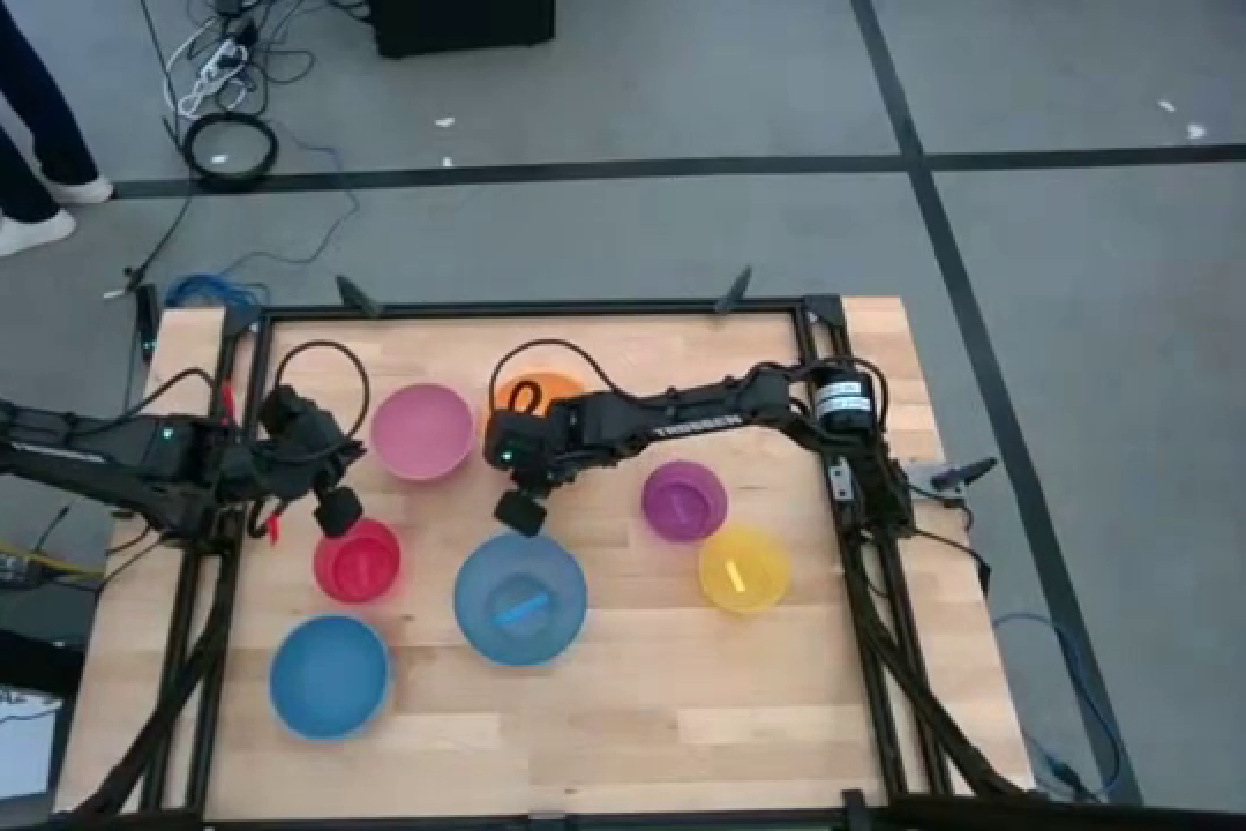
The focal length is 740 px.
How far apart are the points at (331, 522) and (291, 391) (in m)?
0.165
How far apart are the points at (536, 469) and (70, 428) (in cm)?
50.7
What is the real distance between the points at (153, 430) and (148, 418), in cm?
1.5
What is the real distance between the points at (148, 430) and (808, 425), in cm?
64.2
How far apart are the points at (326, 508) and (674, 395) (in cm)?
40.6
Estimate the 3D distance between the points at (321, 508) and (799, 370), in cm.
53.7
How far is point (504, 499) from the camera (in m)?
0.933
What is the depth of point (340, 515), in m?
0.818
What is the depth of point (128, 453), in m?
0.712
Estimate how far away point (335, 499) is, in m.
0.822
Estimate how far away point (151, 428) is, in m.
0.723
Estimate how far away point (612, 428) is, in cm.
78.3
